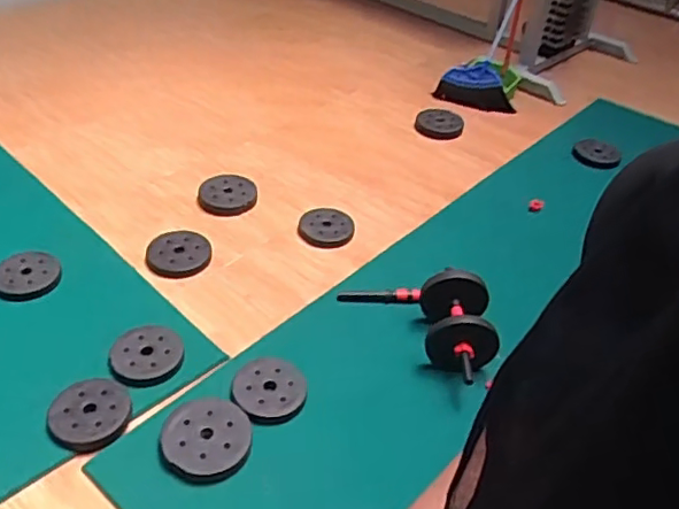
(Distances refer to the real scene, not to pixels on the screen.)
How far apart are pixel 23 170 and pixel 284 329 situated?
3.628 ft

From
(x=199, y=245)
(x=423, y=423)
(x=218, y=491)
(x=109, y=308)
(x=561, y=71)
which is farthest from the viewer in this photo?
(x=561, y=71)

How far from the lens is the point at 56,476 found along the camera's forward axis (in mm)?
1358

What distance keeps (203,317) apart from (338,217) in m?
0.541

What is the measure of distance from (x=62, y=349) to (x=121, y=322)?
0.498 feet

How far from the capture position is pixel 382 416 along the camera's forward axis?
4.957 ft

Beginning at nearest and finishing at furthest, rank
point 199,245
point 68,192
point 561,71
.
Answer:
point 199,245 → point 68,192 → point 561,71

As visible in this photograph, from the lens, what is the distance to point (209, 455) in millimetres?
1374

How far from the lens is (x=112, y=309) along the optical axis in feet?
5.566

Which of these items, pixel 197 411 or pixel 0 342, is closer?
pixel 197 411

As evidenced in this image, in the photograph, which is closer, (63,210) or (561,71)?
(63,210)

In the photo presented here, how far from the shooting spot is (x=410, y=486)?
142.7cm

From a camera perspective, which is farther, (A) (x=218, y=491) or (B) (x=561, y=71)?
(B) (x=561, y=71)

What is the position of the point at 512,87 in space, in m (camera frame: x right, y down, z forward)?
(0.632, -0.607, 2.406)

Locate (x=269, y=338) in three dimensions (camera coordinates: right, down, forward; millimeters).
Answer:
(-174, 207, 1644)

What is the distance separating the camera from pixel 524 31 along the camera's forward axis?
241.2cm

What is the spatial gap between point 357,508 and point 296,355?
14.68 inches

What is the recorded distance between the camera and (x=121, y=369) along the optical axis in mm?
1512

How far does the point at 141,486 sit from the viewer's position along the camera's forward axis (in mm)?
1340

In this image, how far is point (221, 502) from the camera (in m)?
1.348

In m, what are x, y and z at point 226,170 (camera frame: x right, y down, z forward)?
(-0.386, -0.287, 2.252)

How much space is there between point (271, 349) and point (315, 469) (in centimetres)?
31.0

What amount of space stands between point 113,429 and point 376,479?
0.567 metres
